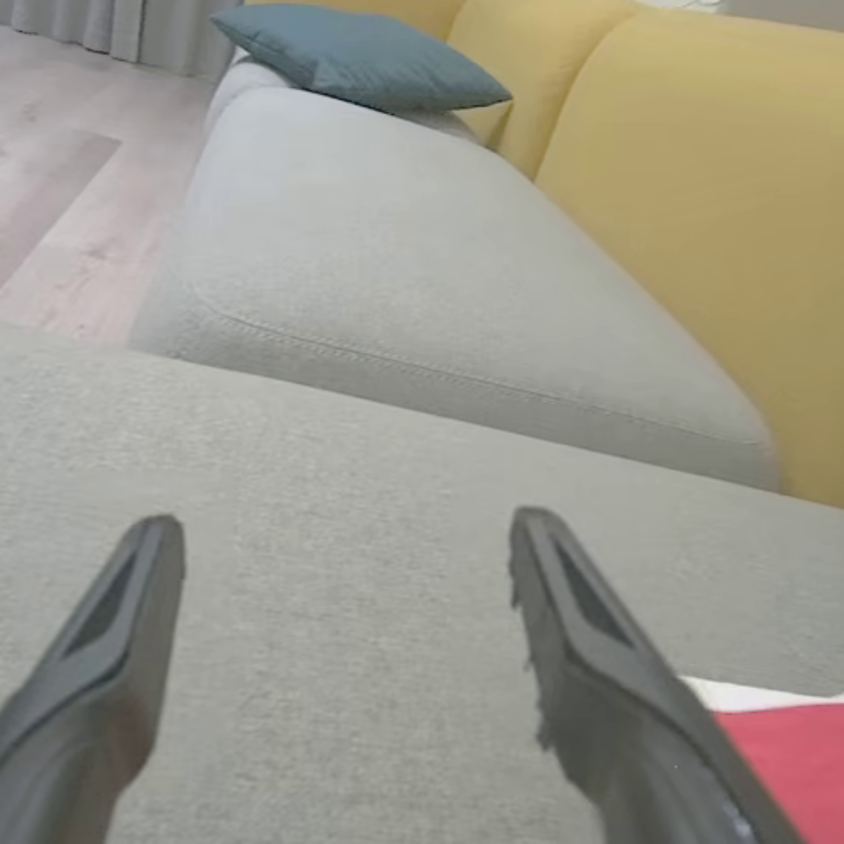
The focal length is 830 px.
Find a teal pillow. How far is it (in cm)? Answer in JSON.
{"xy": [360, 58], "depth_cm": 157.5}
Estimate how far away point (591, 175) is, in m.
1.35
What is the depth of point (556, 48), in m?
1.62
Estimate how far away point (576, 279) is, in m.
0.87
